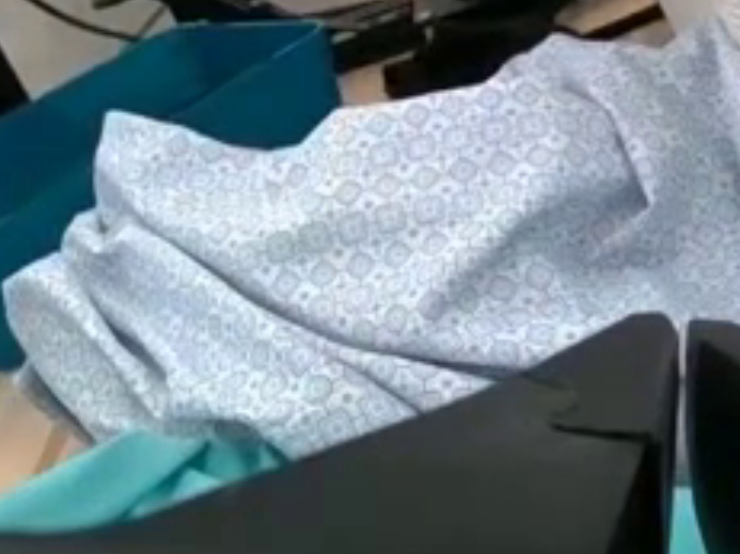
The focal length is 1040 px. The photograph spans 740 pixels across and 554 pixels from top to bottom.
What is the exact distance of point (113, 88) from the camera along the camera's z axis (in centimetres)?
72.2

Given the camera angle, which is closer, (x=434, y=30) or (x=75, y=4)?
(x=434, y=30)

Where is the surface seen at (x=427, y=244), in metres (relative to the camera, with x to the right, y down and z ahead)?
(0.017, -0.009, 0.290)

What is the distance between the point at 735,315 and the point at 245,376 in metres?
0.132

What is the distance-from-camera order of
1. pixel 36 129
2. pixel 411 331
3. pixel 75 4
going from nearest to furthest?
pixel 411 331 → pixel 36 129 → pixel 75 4

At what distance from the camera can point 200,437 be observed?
0.289 metres

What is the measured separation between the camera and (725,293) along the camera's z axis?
0.906ft

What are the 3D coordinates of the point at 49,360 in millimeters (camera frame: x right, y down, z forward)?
(-93, 24, 341)

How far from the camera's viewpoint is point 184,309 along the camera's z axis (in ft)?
1.031

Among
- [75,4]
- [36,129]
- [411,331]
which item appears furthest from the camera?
[75,4]

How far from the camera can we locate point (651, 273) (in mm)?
287

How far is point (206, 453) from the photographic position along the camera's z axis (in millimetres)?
284

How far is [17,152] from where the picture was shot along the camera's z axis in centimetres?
69.5

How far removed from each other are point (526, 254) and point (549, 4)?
1.546ft

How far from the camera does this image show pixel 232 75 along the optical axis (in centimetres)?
70.4

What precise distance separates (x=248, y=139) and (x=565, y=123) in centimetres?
32.7

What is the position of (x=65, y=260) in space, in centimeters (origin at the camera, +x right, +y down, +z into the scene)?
(-9.3, -0.6, 35.3)

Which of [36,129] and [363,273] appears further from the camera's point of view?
[36,129]

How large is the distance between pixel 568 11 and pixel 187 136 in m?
0.425

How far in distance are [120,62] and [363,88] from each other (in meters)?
0.159

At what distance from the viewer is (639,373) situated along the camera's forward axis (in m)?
0.077

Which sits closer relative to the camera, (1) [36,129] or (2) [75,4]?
(1) [36,129]

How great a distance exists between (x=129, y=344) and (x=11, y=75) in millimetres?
541
